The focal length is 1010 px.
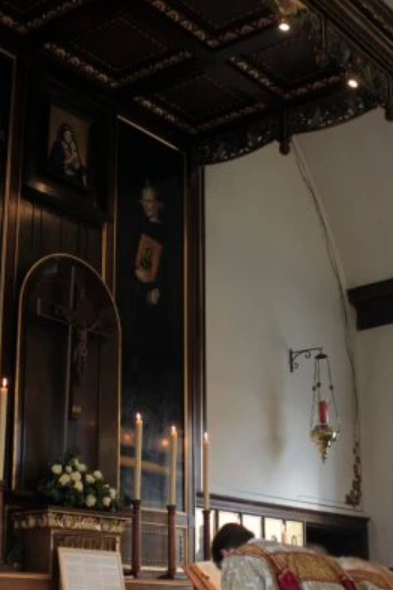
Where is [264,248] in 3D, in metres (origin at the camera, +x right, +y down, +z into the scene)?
(0.71, -0.48, 10.57)

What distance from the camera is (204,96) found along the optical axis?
327 inches

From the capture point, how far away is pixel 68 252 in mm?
7652

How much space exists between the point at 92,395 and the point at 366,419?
505 centimetres

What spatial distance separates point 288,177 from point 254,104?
3.05 m

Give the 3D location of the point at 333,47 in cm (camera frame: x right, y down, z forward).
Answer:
(92, -165, 690)

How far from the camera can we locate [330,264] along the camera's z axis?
11.8 meters

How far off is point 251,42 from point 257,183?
3398 mm

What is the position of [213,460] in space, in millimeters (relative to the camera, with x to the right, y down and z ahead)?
(154, 1499, 9098)

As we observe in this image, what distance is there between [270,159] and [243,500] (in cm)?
382

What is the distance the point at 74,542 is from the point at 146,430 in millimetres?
1709

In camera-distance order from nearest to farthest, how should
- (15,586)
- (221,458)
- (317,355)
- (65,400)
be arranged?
(15,586), (65,400), (221,458), (317,355)

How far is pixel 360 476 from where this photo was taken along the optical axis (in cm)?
1126

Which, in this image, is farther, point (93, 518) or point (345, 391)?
point (345, 391)

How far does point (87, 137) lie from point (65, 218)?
71 cm

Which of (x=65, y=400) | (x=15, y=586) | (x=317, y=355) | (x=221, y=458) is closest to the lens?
(x=15, y=586)

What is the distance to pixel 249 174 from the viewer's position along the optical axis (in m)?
10.7

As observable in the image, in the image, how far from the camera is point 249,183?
10.6m

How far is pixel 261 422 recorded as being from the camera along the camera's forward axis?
987 cm

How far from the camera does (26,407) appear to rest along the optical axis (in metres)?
6.89

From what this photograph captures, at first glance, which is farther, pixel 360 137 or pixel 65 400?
pixel 360 137

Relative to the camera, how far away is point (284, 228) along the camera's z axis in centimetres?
1103

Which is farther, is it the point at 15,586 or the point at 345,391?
the point at 345,391
